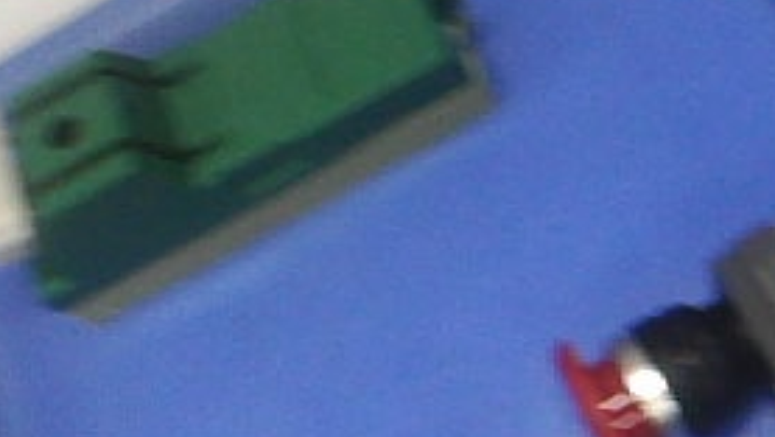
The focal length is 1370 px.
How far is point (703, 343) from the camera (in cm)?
27.5
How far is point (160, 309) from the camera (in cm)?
34.8
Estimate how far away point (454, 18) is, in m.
0.328
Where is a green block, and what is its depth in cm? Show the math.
Location: (160, 161)
Edges: (195, 43), (289, 216)
Span in pixels = sqrt((289 - 195)**2 + (216 - 43)**2) = 197 px
Physical span ~ 4.6 cm
Distance from the camera = focal length * physical span / span in pixels = 1370 * 4.6 / 197 = 32.0 cm
